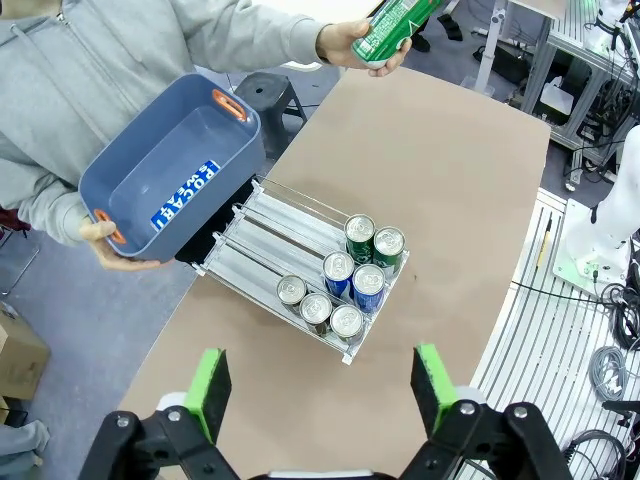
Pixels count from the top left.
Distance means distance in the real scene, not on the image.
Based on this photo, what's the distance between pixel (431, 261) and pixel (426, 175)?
approx. 20.9cm

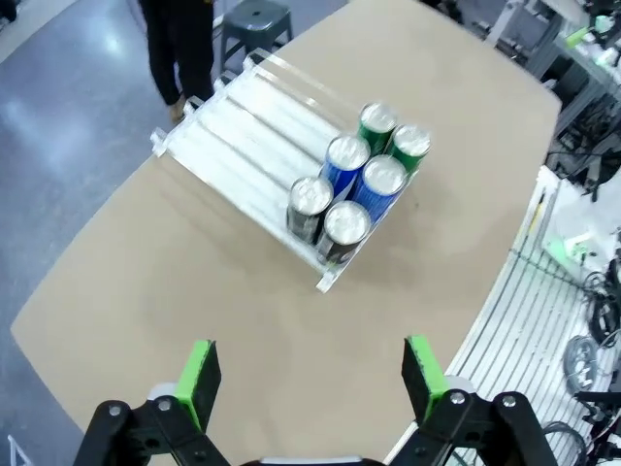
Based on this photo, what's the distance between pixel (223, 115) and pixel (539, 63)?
approx. 168.0cm

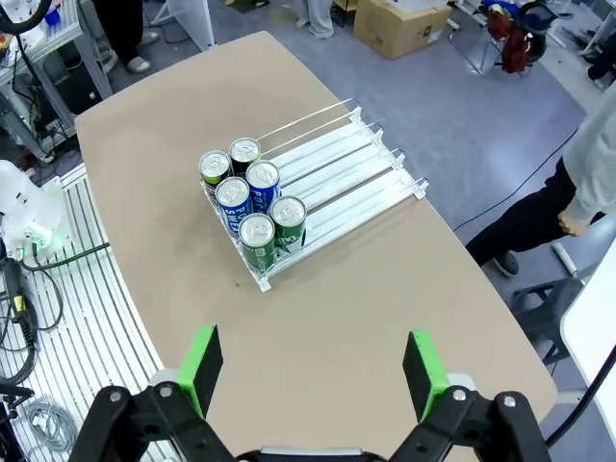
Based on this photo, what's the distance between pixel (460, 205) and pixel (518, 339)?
approx. 128.3cm

